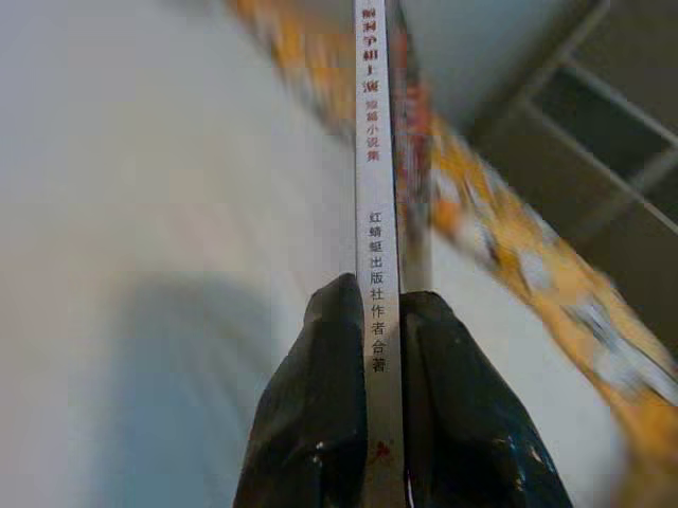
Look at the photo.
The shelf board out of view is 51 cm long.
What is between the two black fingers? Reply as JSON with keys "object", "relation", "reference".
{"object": "thin book", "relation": "between", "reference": "black gripper fingers"}
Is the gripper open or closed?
Closed, gripping something thin.
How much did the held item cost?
Can't tell from the photo.
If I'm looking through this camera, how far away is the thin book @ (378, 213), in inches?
approximately 3.9 inches
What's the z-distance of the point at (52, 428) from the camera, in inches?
approximately 9.6 inches
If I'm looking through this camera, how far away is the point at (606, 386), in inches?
approximately 26.5 inches
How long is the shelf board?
The shelf board is 51 cm long.
